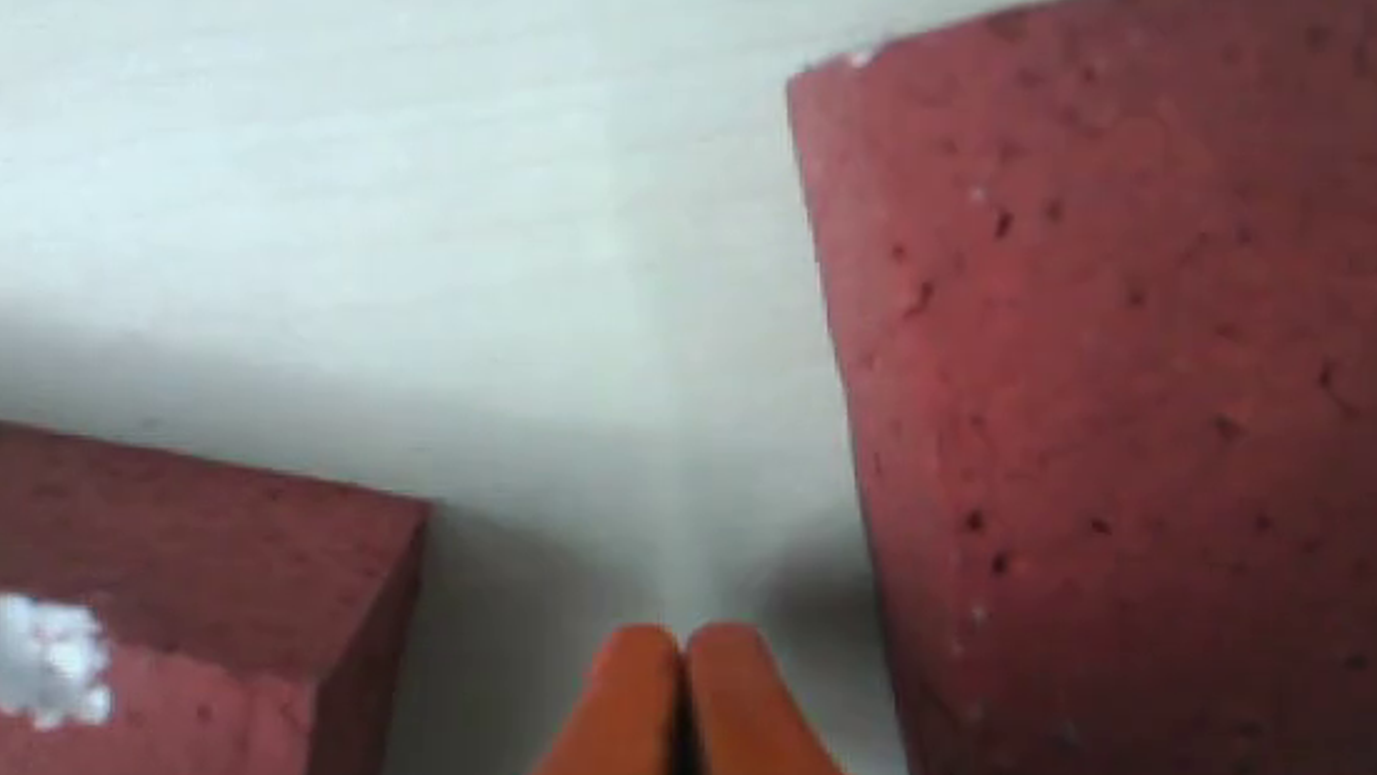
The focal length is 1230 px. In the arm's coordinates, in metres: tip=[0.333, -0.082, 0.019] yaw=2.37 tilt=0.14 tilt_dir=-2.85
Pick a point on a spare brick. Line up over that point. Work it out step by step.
Spare brick: at (126, 681)
Where the gripper would land: (665, 608)
Error right in the image ~ -0.045 m
Error up in the image ~ 0.015 m (measured parallel to the ground, though from here the point appears below the landing spot)
Image right, in the arm's axes = (cos(yaw), sin(yaw)) = (cos(2.37), sin(2.37)) = (-0.717, 0.697)
Image up, in the arm's axes = (-sin(yaw), cos(yaw)) = (-0.697, -0.717)
Move = error right * image right + error up * image up = -0.045 * (-0.717, 0.697) + 0.015 * (-0.697, -0.717) = (0.022, -0.042) m
New position = tip + move = (0.333, -0.082) + (0.022, -0.042) = (0.355, -0.124) m
Distance to move = sqrt(0.022**2 + (-0.042)**2) = 0.047 m
Lined up to begin with (within 0.02 m)? 0.047 >= 0.02, so no
